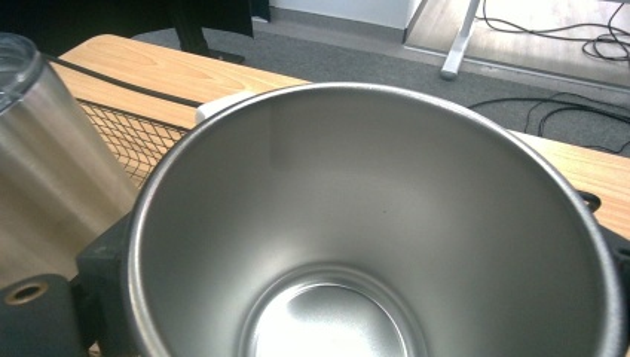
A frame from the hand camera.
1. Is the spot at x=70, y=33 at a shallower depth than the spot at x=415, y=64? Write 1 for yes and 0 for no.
1
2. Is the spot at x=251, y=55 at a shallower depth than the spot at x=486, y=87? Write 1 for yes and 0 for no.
0
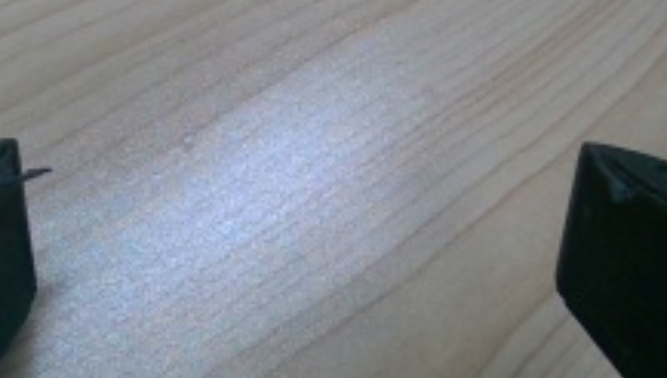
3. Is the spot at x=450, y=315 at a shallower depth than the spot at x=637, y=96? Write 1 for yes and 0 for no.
1
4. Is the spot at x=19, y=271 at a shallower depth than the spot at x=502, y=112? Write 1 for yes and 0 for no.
1
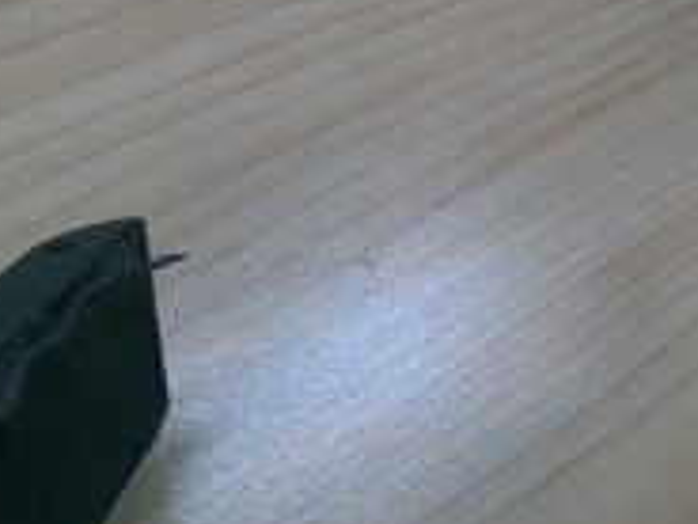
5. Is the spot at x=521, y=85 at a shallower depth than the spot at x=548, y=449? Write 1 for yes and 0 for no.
0
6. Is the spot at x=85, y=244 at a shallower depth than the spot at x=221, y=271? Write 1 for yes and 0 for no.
1
